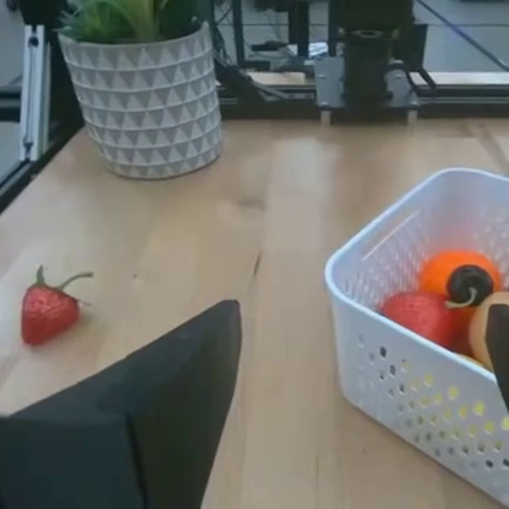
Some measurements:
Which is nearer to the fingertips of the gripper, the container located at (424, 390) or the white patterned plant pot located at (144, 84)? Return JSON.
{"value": "container"}
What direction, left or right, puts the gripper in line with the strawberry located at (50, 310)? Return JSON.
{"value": "left"}
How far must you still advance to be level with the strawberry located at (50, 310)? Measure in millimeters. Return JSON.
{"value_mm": 150}
